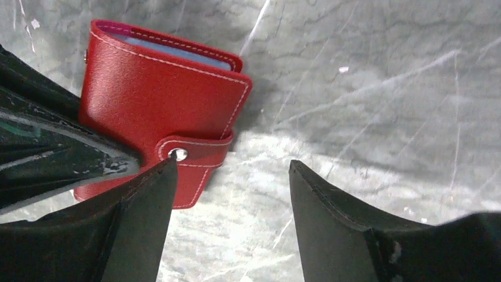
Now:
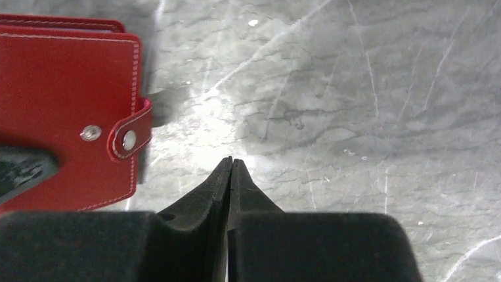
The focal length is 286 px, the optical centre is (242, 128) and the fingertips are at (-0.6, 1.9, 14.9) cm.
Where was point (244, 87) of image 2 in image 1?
[317, 128]
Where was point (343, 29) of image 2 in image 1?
[440, 96]
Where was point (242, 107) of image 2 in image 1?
[310, 145]
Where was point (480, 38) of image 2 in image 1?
out of view
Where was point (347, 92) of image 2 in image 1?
[424, 156]
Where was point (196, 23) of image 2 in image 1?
[283, 57]
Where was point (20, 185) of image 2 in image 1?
[107, 174]
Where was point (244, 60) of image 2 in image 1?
[324, 103]
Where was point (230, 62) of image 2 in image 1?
[309, 101]
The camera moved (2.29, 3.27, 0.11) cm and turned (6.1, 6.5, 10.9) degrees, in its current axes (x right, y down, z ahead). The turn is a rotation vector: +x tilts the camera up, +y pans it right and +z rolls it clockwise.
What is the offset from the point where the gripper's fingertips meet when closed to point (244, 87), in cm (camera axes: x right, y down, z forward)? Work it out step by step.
Match in image 1: (317, 128)
Lens distortion: small
Corrected for the turn = (317, 128) rotated by (-6.1, -6.5, -10.9) degrees = (285, 147)
Parallax in y = 147 - 87 = 60 px
Pixels from centre = 147 - 128 = 19 px
Depth = (focal length × move down - pixels from centre × move ahead) / parallax = (286 × 3.27 - 19 × 0.11) / 60 = (935.22 - 2.09) / 60 = 933.13 / 60 = 15.6 cm
Right of the camera = (x - centre x) × depth / focal length = (244 - 242) × 15.6 / 286 = 0.1 cm
Down from the camera = (y - centre y) × depth / focal length = (87 - 128) × 15.6 / 286 = -2.2 cm
Offset = (right, down, depth) - fingertips = (0.1, -2.2, 15.6) - (-0.6, 1.9, 14.9) = (0.7, -4.1, 0.7) cm
Between the fingers? no
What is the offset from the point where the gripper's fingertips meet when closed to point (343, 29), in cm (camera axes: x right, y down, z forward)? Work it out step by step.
Match in image 1: (440, 96)
Lens distortion: small
Corrected for the turn = (440, 96) rotated by (-6.1, -6.5, -10.9) degrees = (388, 96)
Parallax in y = 96 - 29 = 67 px
Pixels from centre = 96 - 128 = -32 px
Depth = (focal length × move down - pixels from centre × move ahead) / parallax = (286 × 3.27 - (-32) × 0.11) / 67 = (935.22 - (-3.52)) / 67 = 938.74 / 67 = 14.0 cm
Right of the camera = (x - centre x) × depth / focal length = (343 - 242) × 14.0 / 286 = 4.9 cm
Down from the camera = (y - centre y) × depth / focal length = (29 - 128) × 14.0 / 286 = -4.8 cm
Offset = (right, down, depth) - fingertips = (4.9, -4.8, 14.0) - (-0.6, 1.9, 14.9) = (5.5, -6.7, -0.9) cm
Between the fingers? no
